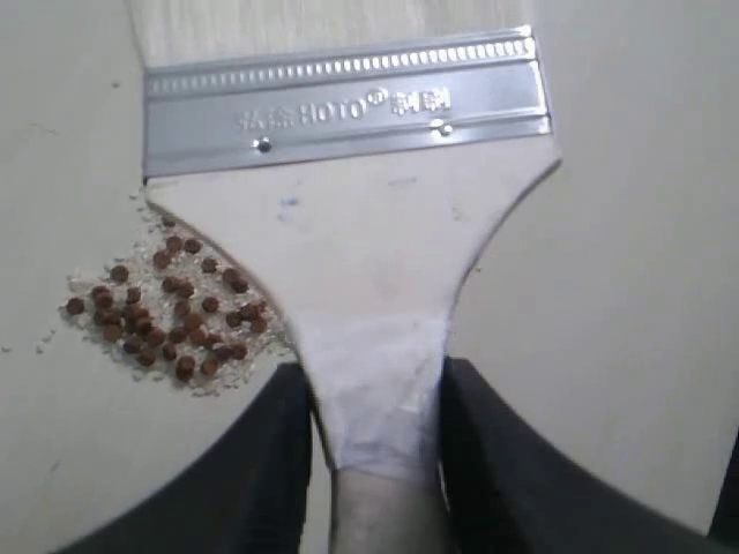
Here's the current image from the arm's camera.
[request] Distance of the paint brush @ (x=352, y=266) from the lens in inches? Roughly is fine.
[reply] roughly 4 inches
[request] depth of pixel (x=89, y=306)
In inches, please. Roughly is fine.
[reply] roughly 11 inches
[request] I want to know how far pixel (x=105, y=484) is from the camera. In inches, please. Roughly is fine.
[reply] roughly 11 inches
